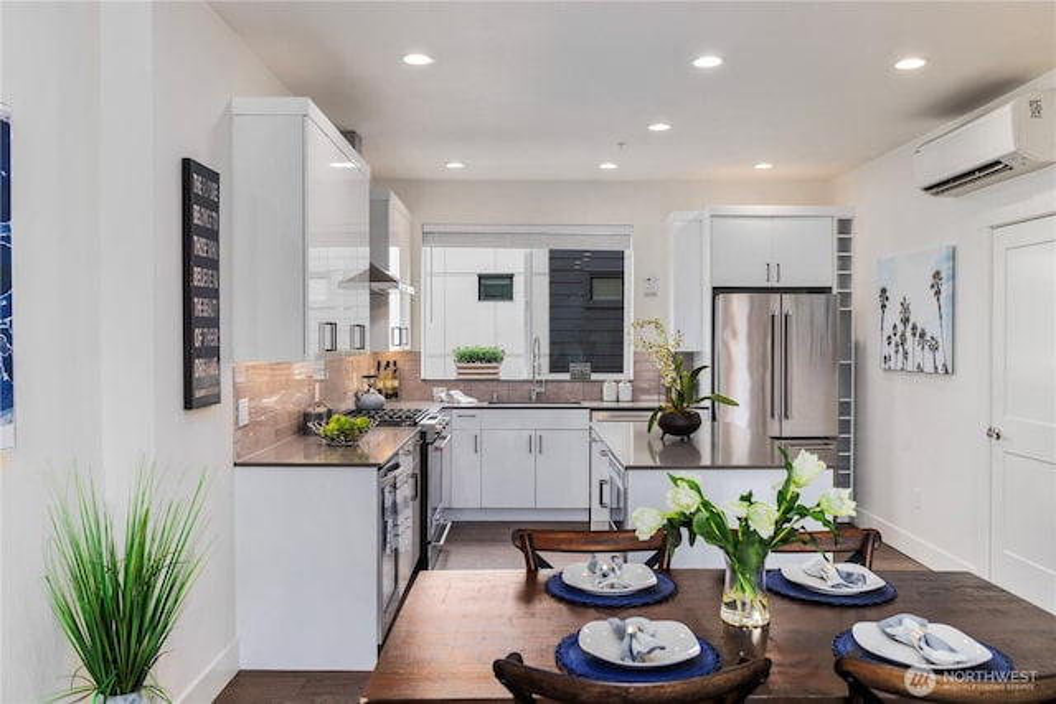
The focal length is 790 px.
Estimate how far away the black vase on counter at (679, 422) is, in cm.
399.4
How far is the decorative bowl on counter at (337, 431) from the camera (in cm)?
385.2
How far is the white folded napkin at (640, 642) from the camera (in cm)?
157.2
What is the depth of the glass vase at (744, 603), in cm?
176.5
